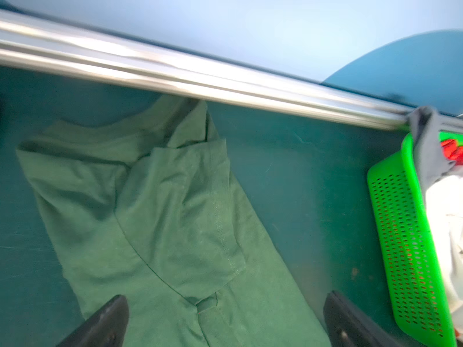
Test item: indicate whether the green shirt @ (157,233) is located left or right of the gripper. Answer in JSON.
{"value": "left"}
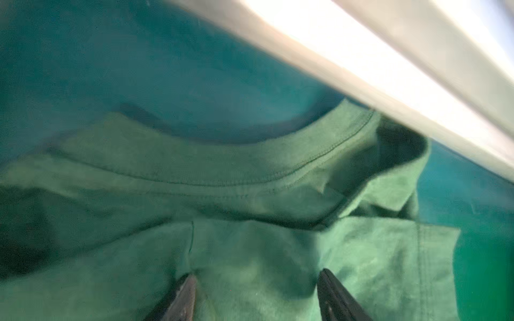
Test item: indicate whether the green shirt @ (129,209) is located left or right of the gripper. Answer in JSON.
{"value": "left"}
